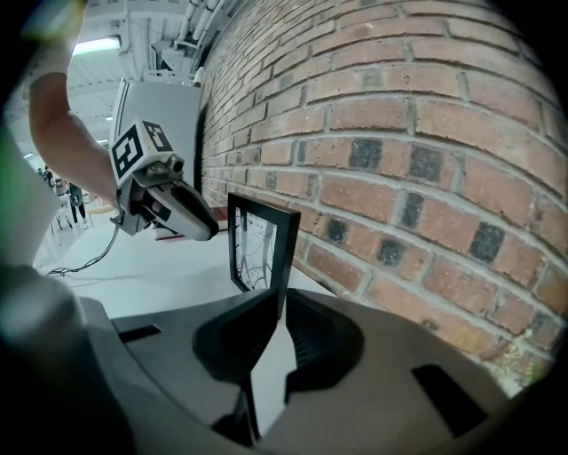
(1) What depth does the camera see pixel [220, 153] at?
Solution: 53.2 cm.
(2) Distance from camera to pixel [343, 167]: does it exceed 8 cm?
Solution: Yes.
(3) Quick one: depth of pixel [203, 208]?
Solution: 19.6 cm.
